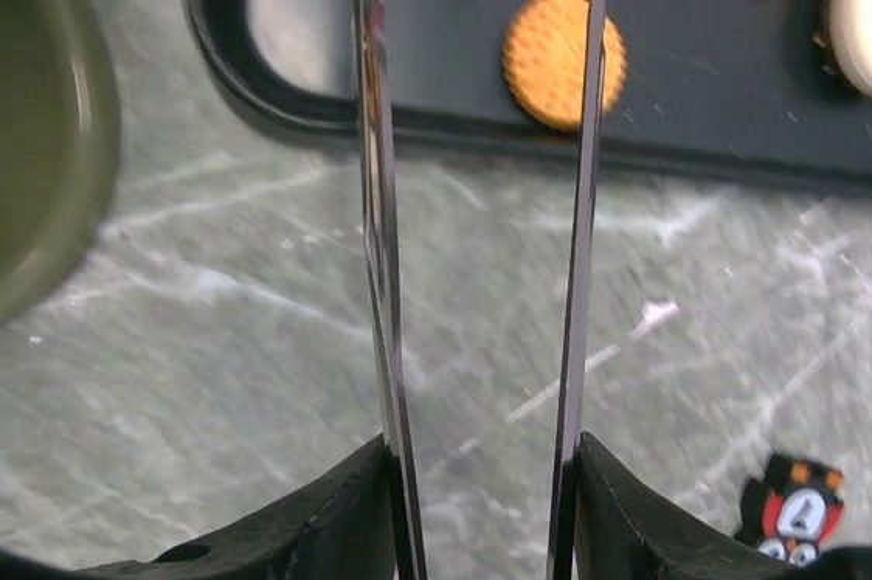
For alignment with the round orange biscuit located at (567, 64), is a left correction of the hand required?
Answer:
No.
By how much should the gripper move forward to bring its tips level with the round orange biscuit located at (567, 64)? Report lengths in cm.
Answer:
15.9 cm.
